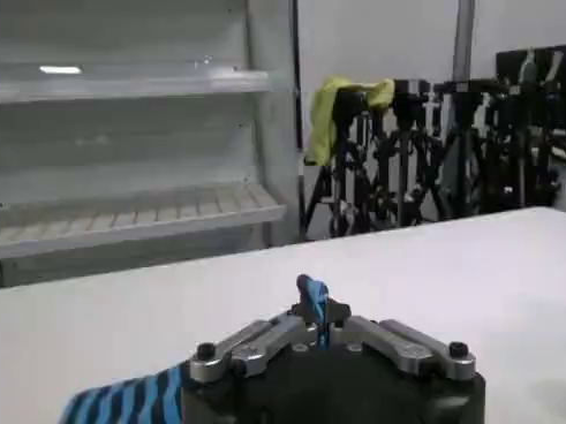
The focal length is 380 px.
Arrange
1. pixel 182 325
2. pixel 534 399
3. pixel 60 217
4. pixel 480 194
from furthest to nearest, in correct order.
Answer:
pixel 480 194 > pixel 60 217 > pixel 182 325 > pixel 534 399

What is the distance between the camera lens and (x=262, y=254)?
0.638 m

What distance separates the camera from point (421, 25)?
5.558 feet

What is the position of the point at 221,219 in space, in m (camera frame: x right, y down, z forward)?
(-0.166, 0.021, 1.055)

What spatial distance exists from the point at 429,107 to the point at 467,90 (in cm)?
23.8

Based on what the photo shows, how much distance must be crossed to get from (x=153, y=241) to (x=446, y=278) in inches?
42.68

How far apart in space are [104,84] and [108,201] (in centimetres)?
45.9

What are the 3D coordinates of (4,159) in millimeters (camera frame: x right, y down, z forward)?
(-868, -163, 1213)

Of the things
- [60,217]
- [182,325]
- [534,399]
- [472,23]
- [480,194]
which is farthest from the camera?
[472,23]

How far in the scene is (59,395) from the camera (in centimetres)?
34.7

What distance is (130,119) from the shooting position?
128.4 centimetres

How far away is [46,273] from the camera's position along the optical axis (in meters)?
1.284

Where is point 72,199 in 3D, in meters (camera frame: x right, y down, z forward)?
(-0.701, -0.040, 1.289)

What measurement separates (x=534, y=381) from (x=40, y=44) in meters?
1.444

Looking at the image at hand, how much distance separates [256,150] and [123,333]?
1.043m

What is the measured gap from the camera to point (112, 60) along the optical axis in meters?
1.246

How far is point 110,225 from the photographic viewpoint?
1.034m

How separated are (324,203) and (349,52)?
70.0cm

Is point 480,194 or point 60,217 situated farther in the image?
point 480,194

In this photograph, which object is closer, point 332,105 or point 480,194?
point 332,105

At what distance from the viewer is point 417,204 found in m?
1.469

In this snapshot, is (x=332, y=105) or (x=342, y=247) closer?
(x=342, y=247)

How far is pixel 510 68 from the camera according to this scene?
5.956 ft
